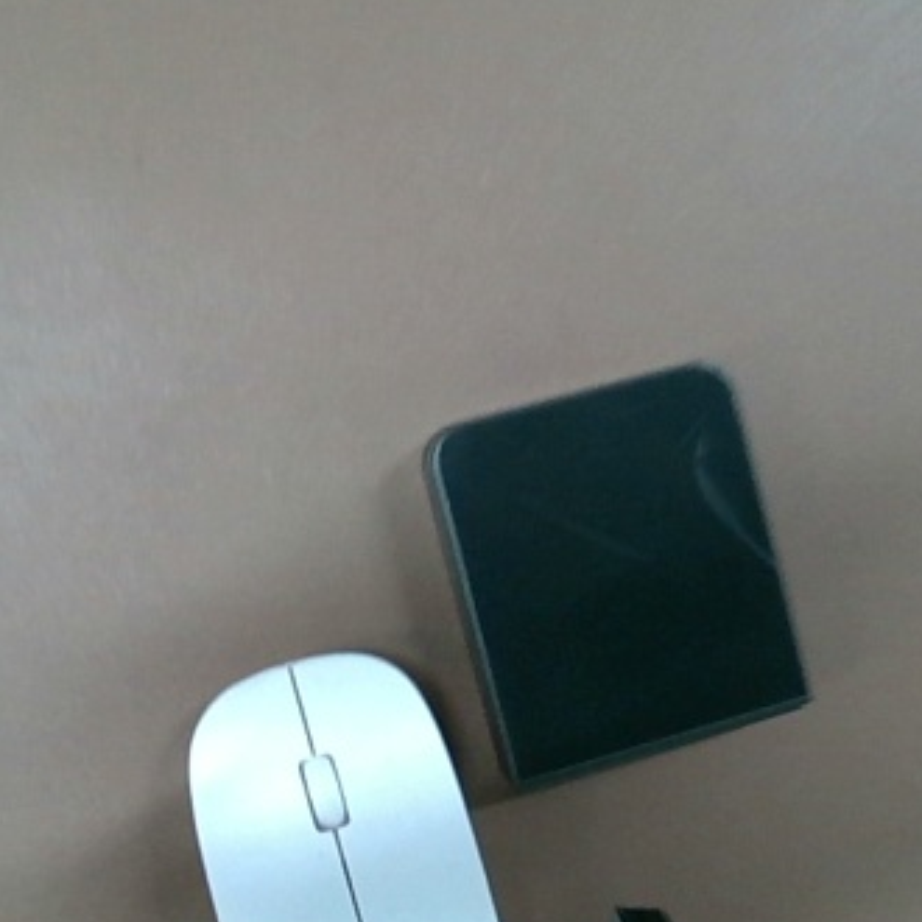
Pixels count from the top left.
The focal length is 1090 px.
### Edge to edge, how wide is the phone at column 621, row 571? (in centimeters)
~7.2cm

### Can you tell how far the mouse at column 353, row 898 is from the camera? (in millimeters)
~224mm

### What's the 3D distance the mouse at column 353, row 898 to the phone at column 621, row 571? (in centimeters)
~9.1cm

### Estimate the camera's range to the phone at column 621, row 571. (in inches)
~9.5in

